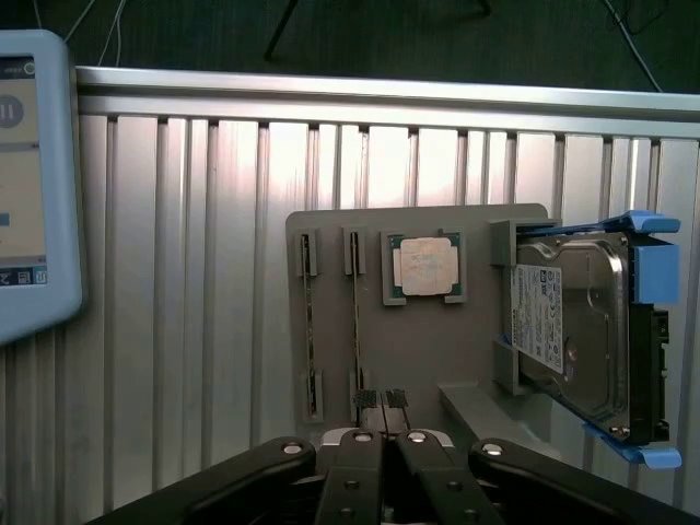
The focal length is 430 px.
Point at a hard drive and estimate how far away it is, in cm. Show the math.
Pixel: (586, 339)
Edge pixels: (588, 233), (588, 421)
Size in the image = 421 - 233 = 188 px
Real size: about 9.9 cm
Depth = focal length * real size / size in the image = 430 * 9.9 / 188 = 22.6 cm
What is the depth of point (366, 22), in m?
1.151
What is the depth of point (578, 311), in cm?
22.9
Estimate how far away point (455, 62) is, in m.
1.157
